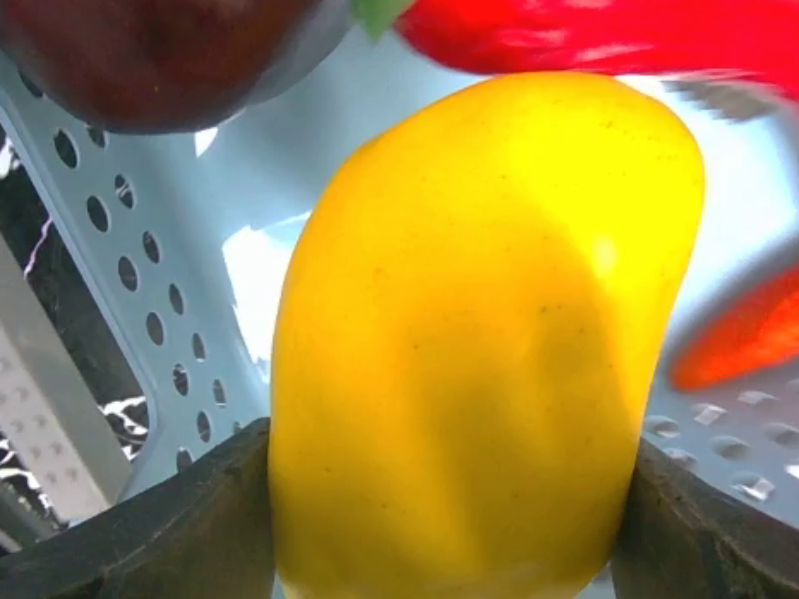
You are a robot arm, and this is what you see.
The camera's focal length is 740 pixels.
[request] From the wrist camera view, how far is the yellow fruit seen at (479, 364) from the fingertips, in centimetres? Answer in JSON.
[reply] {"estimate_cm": 4.8}
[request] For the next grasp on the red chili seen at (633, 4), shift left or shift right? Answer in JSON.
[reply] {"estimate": "right"}
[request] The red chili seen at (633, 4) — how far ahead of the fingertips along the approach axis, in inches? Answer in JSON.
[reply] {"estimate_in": 1.9}
